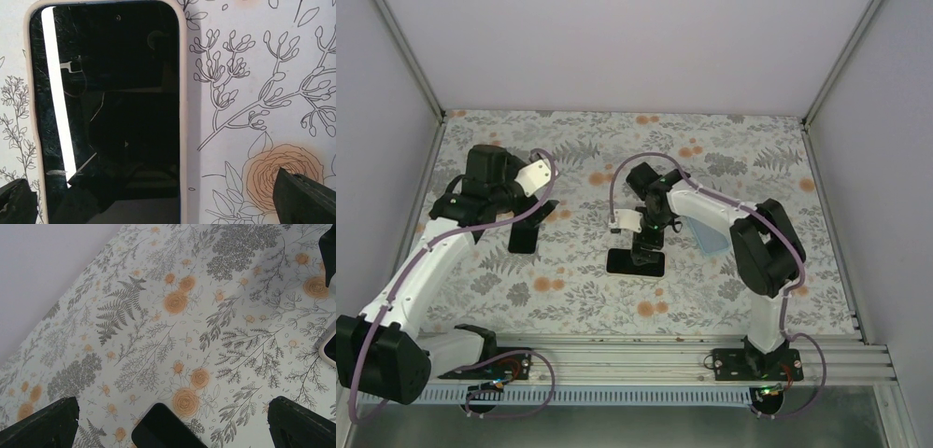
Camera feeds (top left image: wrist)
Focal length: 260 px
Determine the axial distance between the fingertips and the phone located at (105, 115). about 1.6 inches
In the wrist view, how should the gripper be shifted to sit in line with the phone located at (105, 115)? left 1.1 inches; up 0.4 inches
